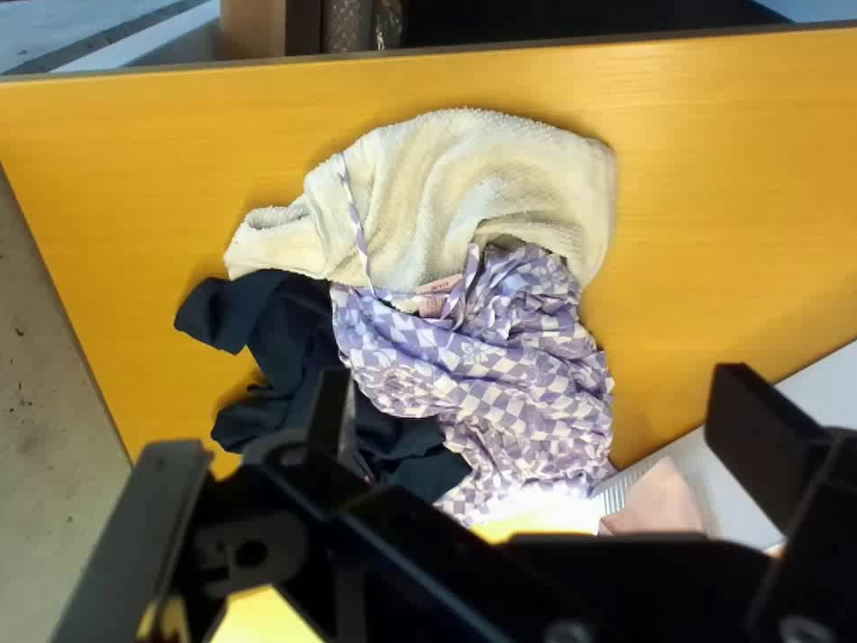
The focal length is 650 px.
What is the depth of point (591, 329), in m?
0.603
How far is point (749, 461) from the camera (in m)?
0.140
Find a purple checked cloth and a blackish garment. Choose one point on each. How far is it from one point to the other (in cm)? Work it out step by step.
Purple checked cloth: at (494, 367), depth ≈ 53.9 cm
Blackish garment: at (260, 311), depth ≈ 60.0 cm
Offset across the image ≈ 21.2 cm
Depth offset = 60.0 − 53.9 = 6.1 cm
Straight-line distance = √(offset across the image² + depth offset²) = √(21.2² + 6.1²) = 22.1 cm
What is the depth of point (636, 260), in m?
0.558
